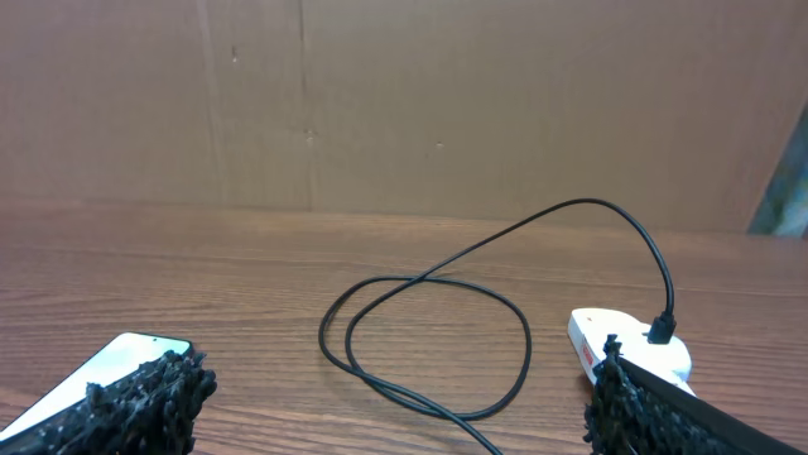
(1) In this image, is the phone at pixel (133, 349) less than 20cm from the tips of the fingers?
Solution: No
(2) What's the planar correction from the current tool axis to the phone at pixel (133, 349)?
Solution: Left 9.1in, down 6.7in
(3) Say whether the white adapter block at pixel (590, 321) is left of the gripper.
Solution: No
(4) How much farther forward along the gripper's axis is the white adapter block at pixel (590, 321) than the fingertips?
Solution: 9.0in
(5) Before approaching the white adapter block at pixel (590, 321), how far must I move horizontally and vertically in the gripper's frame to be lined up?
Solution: Right 6.7in, down 6.3in
